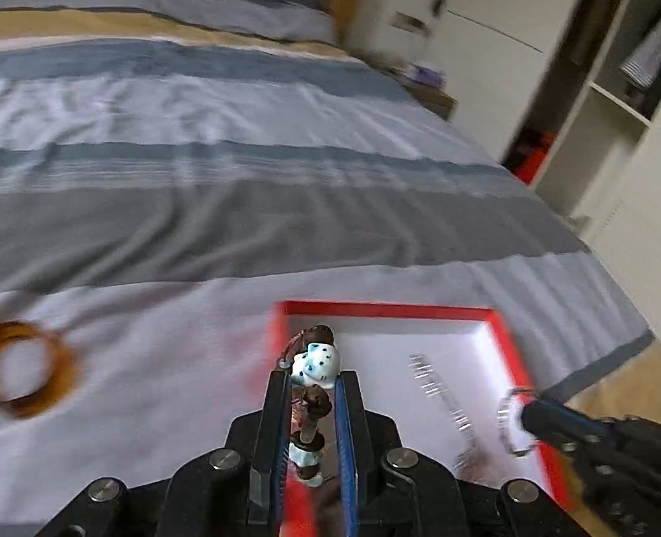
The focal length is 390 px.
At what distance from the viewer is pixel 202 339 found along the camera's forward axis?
28.2 cm

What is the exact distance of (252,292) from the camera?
331 millimetres

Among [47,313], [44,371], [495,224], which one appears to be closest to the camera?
[44,371]

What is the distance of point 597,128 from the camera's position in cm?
134.5

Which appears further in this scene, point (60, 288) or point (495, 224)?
point (495, 224)

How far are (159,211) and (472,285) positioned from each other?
1.148 feet

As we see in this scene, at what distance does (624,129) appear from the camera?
4.531 feet

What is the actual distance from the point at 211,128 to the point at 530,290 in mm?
501

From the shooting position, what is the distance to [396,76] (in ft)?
5.569

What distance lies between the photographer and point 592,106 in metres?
1.236

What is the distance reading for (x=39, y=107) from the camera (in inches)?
18.27

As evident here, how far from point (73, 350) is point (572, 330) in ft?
1.718

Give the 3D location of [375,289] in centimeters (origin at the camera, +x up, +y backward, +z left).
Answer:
(-2.0, -37.2, -4.3)

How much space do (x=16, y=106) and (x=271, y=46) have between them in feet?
2.826

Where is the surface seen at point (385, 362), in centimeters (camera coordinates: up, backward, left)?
(-7.7, -31.5, -4.6)

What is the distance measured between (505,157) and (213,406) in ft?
5.363

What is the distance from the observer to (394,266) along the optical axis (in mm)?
409

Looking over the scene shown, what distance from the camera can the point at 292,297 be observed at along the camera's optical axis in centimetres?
33.9

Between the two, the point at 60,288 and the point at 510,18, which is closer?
the point at 60,288

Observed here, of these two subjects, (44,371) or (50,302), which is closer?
(44,371)

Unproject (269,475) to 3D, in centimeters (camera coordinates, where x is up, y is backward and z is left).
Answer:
(-4.3, -7.3, 1.2)

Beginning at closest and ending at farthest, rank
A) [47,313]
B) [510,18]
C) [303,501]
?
1. [303,501]
2. [47,313]
3. [510,18]

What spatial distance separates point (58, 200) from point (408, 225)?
406mm
